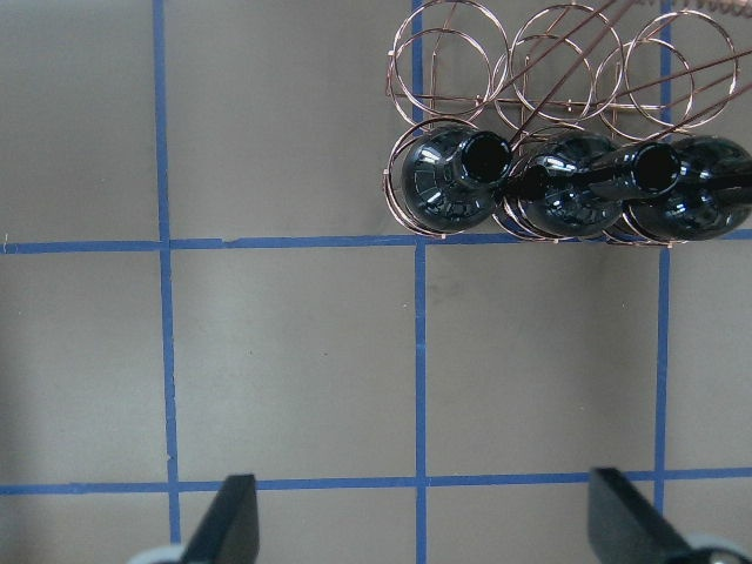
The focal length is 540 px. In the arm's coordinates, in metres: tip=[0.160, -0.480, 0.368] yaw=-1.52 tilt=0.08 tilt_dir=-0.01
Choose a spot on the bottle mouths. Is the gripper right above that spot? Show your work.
Bottle mouths: at (483, 159)
Going straight down, the gripper lands at: (391, 338)
Gap right in the picture ≈ 0.042 m
Gap up in the picture ≈ 0.117 m
Picture right, in the arm's axes = (cos(yaw), sin(yaw)) = (cos(-1.52), sin(-1.52)) = (0.051, -0.999)
Picture up, in the arm's axes = (-sin(yaw), cos(yaw)) = (0.999, 0.051)
Move = gap right · picture right + gap up · picture up = 0.042 · (0.051, -0.999) + 0.117 · (0.999, 0.051) = (0.119, -0.036) m
New position = tip + move = (0.160, -0.480) + (0.119, -0.036) = (0.279, -0.516) m
Distance to move = √(0.119² + (-0.036)²) = 0.124 m
Lined up (within 0.02 m)? 0.124 ≥ 0.02, so no
